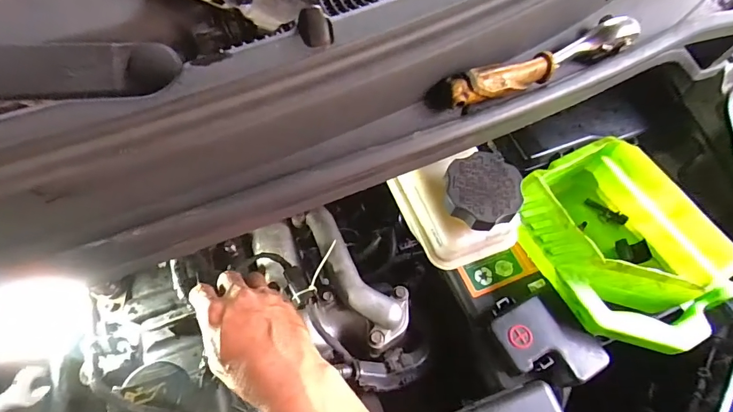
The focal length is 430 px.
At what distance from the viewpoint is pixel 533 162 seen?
21.95 inches

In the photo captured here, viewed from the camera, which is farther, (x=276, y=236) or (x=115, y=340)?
(x=276, y=236)

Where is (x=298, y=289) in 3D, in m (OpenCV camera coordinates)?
(-0.077, 0.094, 0.478)

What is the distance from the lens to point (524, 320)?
0.434 metres

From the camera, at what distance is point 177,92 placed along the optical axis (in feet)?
0.805

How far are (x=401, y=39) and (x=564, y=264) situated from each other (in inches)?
11.04

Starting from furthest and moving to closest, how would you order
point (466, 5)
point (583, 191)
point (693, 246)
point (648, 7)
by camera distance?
point (583, 191)
point (693, 246)
point (648, 7)
point (466, 5)

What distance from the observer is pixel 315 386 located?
0.312 m

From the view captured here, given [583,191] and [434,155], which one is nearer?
[434,155]

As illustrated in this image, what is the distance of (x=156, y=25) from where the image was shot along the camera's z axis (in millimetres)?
300

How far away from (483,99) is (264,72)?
0.158 metres

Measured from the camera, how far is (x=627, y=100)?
689mm

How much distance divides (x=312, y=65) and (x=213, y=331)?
22.0 centimetres

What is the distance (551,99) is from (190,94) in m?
0.256

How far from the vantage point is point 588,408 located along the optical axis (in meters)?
0.703

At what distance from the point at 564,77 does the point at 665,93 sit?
41.5cm

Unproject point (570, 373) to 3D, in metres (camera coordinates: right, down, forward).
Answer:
(0.201, 0.166, 0.425)

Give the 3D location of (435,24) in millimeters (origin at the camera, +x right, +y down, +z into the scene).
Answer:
(47, -125, 294)

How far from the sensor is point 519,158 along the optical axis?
0.574 metres

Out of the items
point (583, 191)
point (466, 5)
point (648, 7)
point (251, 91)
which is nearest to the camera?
point (251, 91)

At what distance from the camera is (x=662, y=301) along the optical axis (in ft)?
1.427

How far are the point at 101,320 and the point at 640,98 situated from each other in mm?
804

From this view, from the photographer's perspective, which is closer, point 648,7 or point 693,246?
point 648,7
